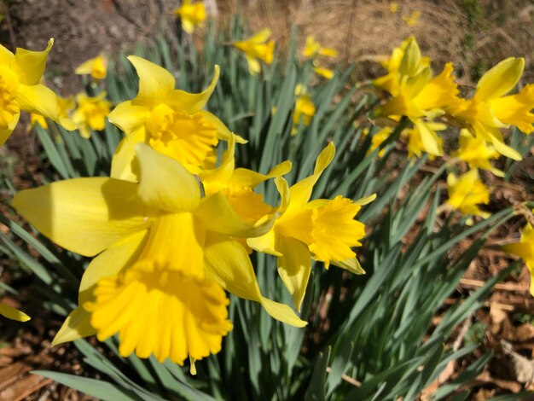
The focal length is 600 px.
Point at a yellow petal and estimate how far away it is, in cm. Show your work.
Pixel: (84, 212)
Endpoints: (12, 205), (145, 215)
Apparent size = sqrt((145 - 12)**2 + (215 - 205)**2) = 133 px
Physical size ~ 3.9 cm
Depth = focal length * physical size / apparent size = 600 * 3.9 / 133 = 17.6 cm
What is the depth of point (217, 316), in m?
0.167
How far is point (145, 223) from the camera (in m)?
0.183
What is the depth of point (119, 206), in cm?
17.8
